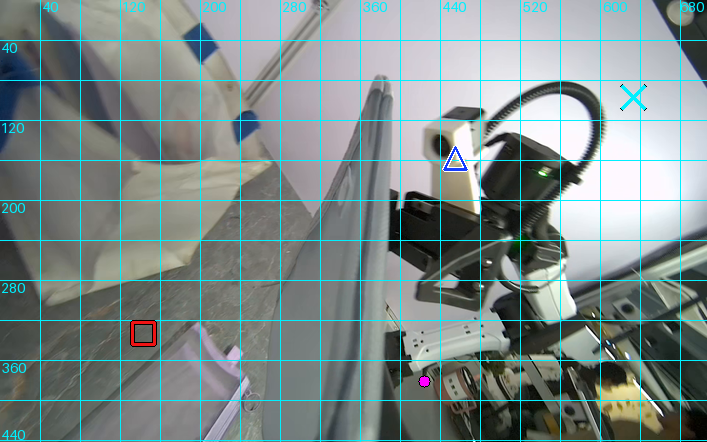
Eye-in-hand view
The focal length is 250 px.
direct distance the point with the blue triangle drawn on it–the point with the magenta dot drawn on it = 0.819 meters
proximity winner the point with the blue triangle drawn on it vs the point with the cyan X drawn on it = The point with the blue triangle drawn on it
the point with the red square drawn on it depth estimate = 0.315 meters
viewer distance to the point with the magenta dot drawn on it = 0.796 meters
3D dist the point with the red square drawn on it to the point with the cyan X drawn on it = 1.024 meters
